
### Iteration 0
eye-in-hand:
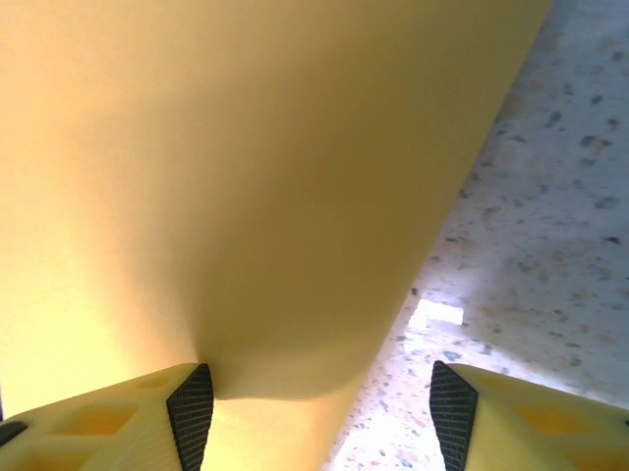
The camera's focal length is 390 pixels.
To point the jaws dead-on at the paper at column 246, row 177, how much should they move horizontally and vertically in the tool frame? left: 1.8 centimeters; up: 4.4 centimeters
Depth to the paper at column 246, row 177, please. 9.3 centimeters

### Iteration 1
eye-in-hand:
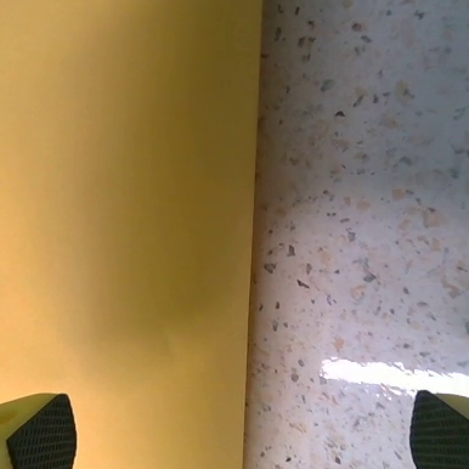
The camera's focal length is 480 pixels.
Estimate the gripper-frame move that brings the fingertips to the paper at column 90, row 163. left: 3.2 centimeters; up: 4.3 centimeters; forward: 2.7 centimeters

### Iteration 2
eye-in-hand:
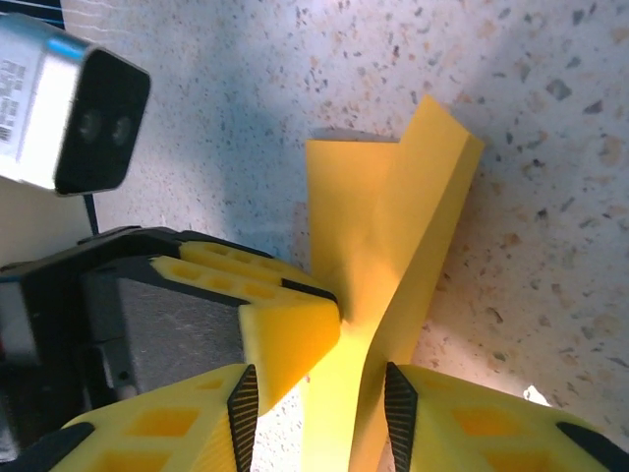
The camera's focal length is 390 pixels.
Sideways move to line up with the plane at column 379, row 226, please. right: 1.7 centimeters

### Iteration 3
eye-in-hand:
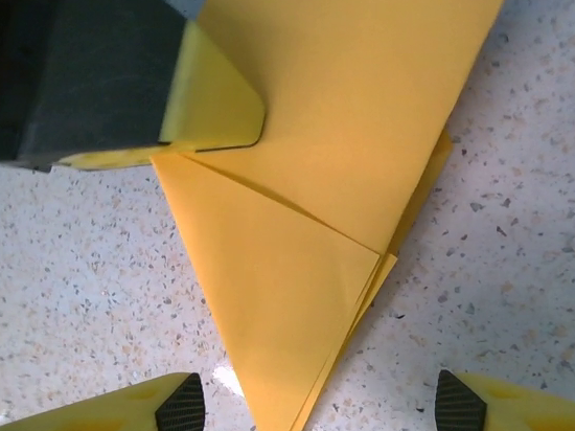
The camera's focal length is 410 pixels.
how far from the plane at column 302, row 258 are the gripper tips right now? 5.7 centimeters

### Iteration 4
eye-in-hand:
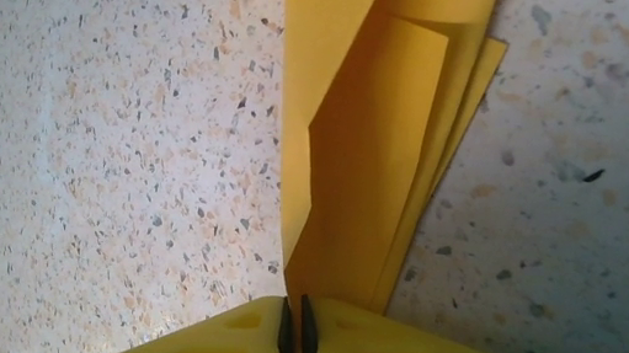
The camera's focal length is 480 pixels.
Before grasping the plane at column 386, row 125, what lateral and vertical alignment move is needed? right: 1.5 centimeters; up: 3.8 centimeters

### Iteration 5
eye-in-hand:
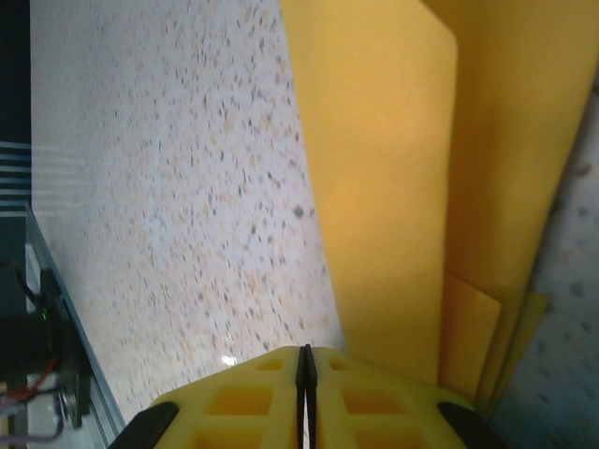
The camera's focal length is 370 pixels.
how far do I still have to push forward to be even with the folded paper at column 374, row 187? 0.5 centimeters
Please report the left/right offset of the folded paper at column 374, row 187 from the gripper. right: 1.4 centimeters
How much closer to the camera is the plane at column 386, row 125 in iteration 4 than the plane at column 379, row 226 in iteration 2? 3.1 centimeters
